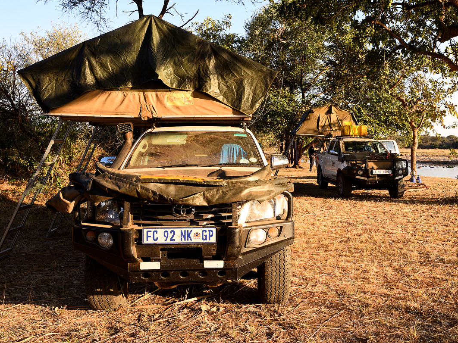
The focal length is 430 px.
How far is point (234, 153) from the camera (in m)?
4.875
